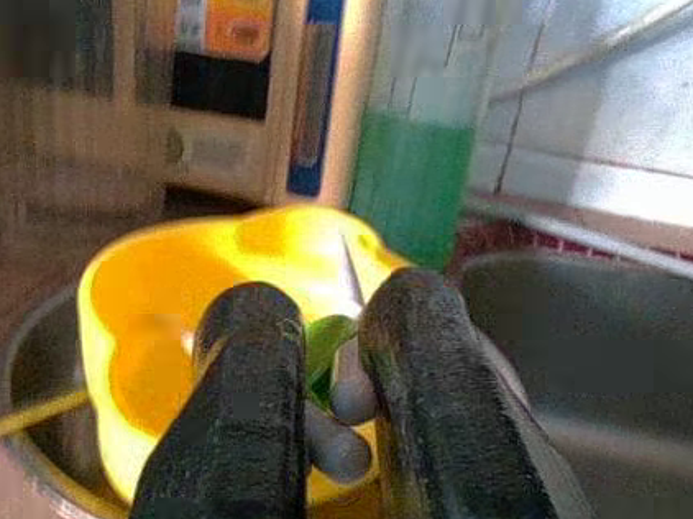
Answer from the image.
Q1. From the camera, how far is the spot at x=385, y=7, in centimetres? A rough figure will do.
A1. ~31 centimetres

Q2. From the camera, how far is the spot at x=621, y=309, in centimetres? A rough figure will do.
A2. ~46 centimetres

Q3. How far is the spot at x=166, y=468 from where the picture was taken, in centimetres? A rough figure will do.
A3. ~6 centimetres

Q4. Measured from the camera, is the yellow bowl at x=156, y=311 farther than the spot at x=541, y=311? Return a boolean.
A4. false

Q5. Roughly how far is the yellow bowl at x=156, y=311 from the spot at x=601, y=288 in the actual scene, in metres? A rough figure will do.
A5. ~0.34 metres

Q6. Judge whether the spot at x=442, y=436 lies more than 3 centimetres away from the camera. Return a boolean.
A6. true

